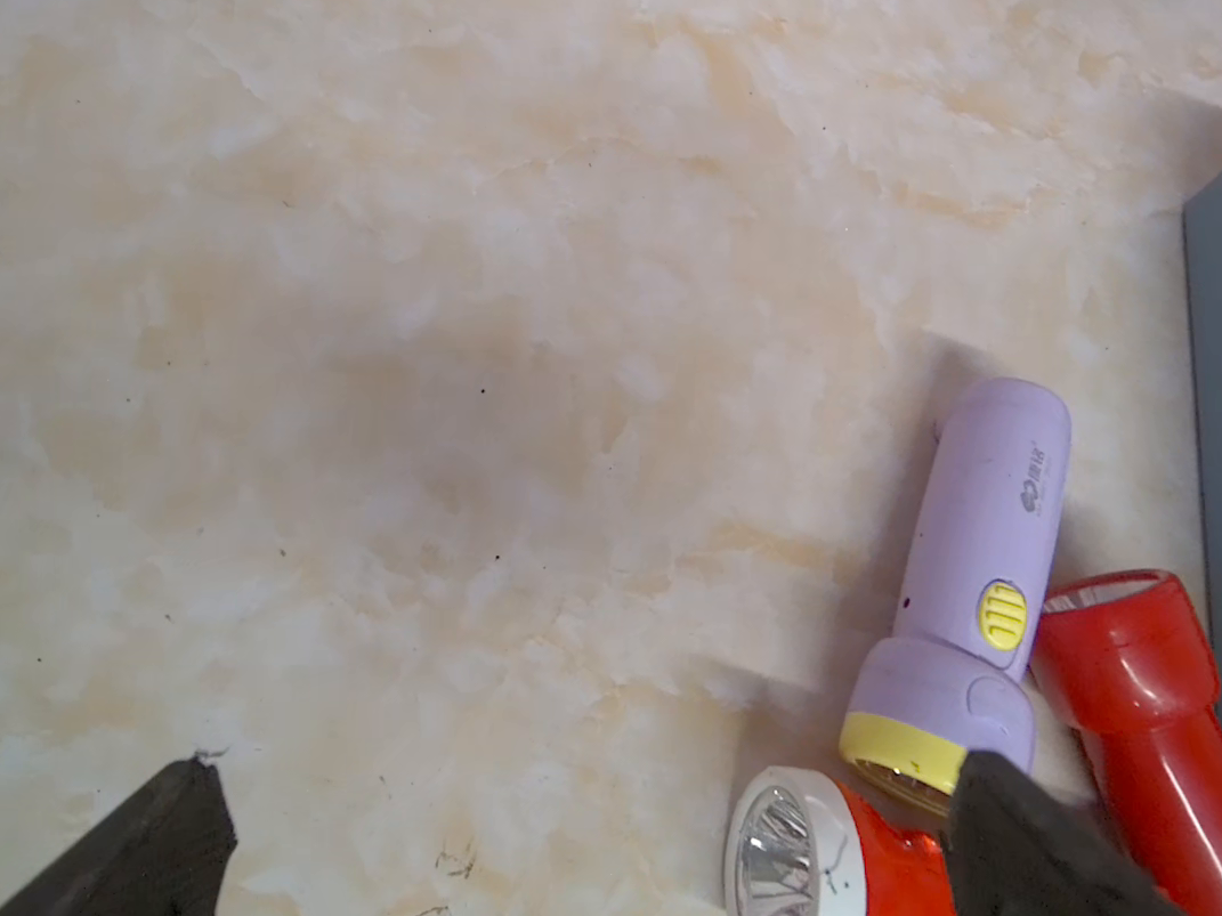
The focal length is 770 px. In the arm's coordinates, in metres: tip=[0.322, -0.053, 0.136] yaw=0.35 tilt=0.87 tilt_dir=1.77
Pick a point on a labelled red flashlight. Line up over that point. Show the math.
Labelled red flashlight: pixel (882, 910)
Where the gripper would land: (492, 755)
Offset right in the image ≈ 0.083 m
Offset up in the image ≈ -0.028 m
Image right, in the arm's axes = (cos(yaw), sin(yaw)) = (cos(0.35), sin(0.35)) = (0.939, 0.343)
Image up, in the arm's axes = (-sin(yaw), cos(yaw)) = (-0.343, 0.939)
Move = offset right × image right + offset up × image up = 0.083 × (0.939, 0.343) + (-0.028) × (-0.343, 0.939) = (0.088, 0.002) m
Goal = tip + move = (0.322, -0.053) + (0.088, 0.002) = (0.410, -0.051) m
Length of the move = √(0.088² + 0.002²) = 0.088 m
Lined up to begin with (within 0.02 m)? 0.088 ≥ 0.02, so no
